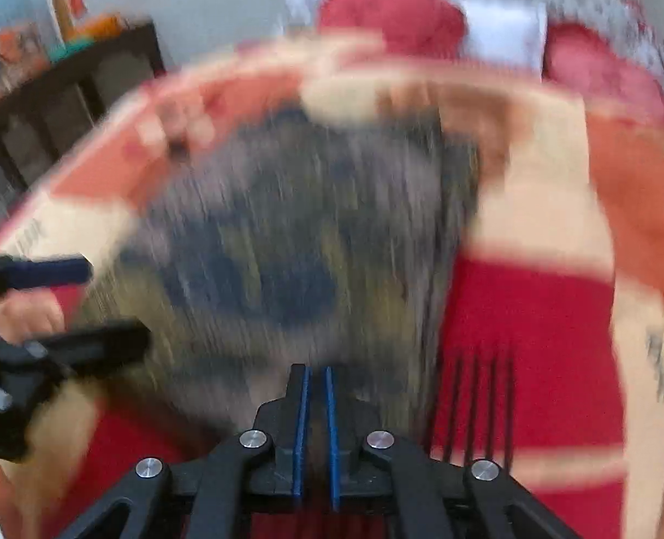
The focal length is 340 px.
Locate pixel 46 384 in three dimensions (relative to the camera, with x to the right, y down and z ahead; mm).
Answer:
(-108, 42, 87)

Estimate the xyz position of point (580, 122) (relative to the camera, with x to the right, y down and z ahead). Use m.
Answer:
(0.255, -0.155, 0.251)

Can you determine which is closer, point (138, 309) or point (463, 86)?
point (138, 309)

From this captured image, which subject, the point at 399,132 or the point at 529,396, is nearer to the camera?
the point at 529,396

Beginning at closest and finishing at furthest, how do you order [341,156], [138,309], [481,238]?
1. [138,309]
2. [481,238]
3. [341,156]

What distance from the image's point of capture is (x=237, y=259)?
0.173 metres

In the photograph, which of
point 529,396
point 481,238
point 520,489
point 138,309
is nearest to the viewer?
point 520,489

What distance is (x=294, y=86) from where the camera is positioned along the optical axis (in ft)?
1.139

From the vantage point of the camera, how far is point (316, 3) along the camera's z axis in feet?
2.551

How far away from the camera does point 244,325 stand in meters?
0.150

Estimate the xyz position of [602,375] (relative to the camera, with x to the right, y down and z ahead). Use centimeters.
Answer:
(15.8, 5.8, 14.1)

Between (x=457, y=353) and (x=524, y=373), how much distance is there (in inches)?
1.52

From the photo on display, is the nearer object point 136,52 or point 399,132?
point 399,132

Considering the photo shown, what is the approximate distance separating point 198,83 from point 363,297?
0.470 meters

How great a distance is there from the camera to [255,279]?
6.40 inches

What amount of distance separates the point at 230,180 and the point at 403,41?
23.74 inches

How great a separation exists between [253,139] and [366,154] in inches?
4.43

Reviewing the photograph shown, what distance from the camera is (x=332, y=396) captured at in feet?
0.316

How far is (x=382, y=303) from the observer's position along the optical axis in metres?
0.147

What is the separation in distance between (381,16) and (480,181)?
637 mm

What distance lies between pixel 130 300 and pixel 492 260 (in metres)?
0.220

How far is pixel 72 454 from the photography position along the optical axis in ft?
0.419

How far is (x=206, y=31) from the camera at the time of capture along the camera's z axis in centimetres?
126.2
